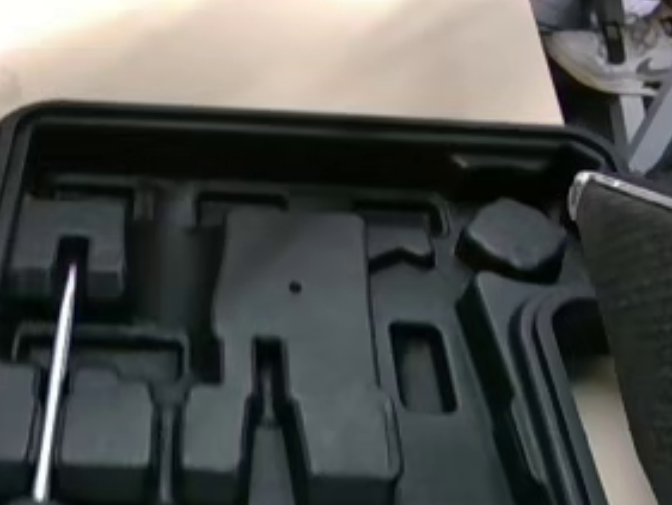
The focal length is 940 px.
**Work out how far point x=434, y=180 is from point x=22, y=82.
[1] 261 mm [2] 171 mm [3] 113 mm**
2

**Work out how far point x=295, y=116 is from point x=266, y=372.
[1] 128 mm [2] 89 mm**
2

**Work out how far point x=187, y=479 is from point x=233, y=140.
[1] 114 mm [2] 223 mm [3] 30 mm [4] 59 mm**
1

**How far is point x=515, y=92 from where the picture was taken?
[1] 817 mm [2] 93 mm [3] 192 mm [4] 396 mm**
4

**Guess how far point x=434, y=180 is from the lens.
[1] 138 mm [2] 296 mm**
2

**Depth estimate for point x=187, y=479, please.
[1] 361 mm [2] 206 mm**
2

**Identify the one closer to the camera: point x=295, y=116 or point x=22, y=82.
[1] point x=295, y=116 [2] point x=22, y=82**
1

**Need depth of point x=233, y=140 from the camera.
[1] 513 mm [2] 283 mm [3] 928 mm [4] 156 mm**
2

